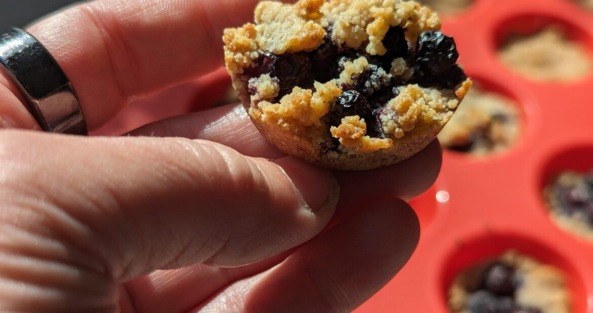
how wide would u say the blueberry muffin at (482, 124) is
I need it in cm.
3.5 cm
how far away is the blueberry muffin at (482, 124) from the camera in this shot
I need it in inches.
11.1 in
